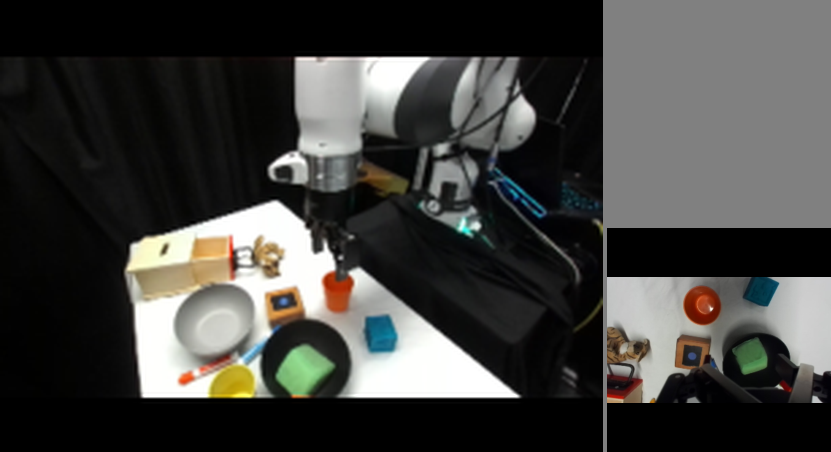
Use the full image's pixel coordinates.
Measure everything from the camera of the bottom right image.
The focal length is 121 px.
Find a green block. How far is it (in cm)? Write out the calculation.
Position in the image: (750, 356)
Edges: (738, 362), (765, 350)
Size in pixels = √((765 − 738)² + (362 − 350)²) = 30 px
Real size ≈ 8.1 cm
Distance from the camera = focal length × real size ÷ size in pixels = 121 × 8.1 ÷ 30 = 32.7 cm
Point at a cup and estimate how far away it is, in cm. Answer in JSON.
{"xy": [702, 305], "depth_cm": 32.4}
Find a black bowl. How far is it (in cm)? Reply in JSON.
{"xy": [777, 345], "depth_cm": 31.7}
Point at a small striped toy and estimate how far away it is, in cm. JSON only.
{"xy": [624, 347], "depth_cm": 30.4}
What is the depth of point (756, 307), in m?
0.331
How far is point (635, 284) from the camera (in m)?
0.311
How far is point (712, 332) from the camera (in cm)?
35.1
